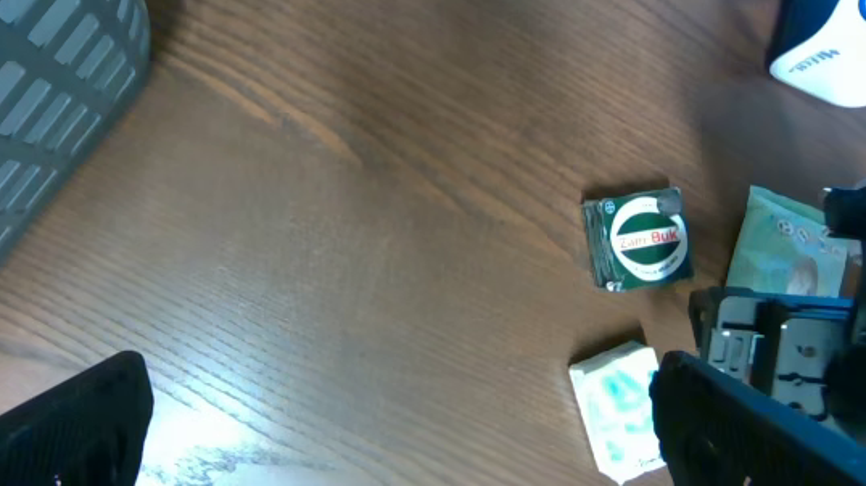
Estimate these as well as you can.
**Question:** I want to know the distance between the gripper fingertips and the grey slatted basket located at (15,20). Use millimetres. Format: JSON
**Answer:** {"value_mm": 177}

